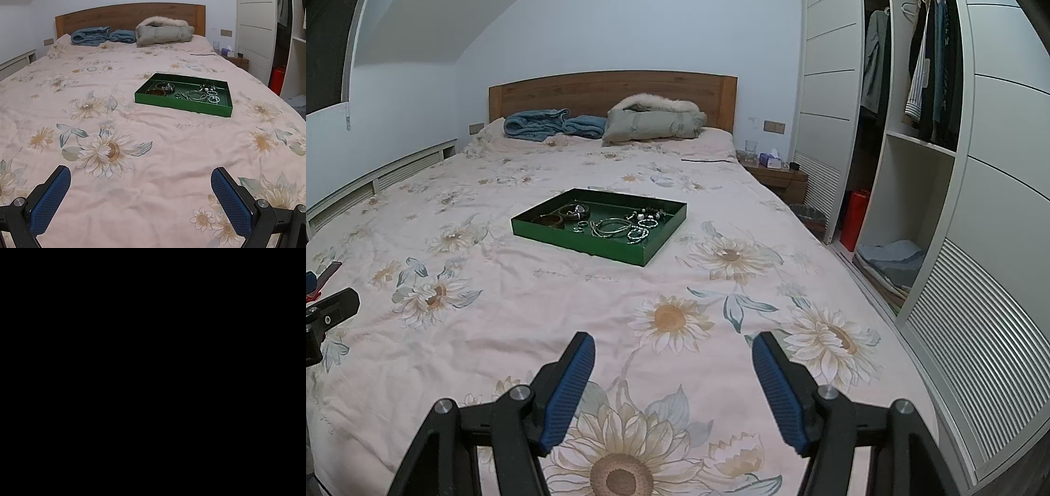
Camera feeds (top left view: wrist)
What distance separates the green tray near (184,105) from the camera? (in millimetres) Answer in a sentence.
The green tray near (184,105) has a depth from the camera of 475 mm.

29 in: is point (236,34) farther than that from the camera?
Yes.

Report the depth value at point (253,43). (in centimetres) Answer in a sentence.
Measured from the camera, point (253,43) is 147.2 cm away.

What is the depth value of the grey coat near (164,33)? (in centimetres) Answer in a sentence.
The range from the camera to the grey coat near (164,33) is 133.8 cm.

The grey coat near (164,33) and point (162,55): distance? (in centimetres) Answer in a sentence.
A string stretched from the grey coat near (164,33) to point (162,55) would measure 38.4 cm.

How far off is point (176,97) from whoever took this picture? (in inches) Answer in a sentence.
Point (176,97) is at a depth of 21.9 in.

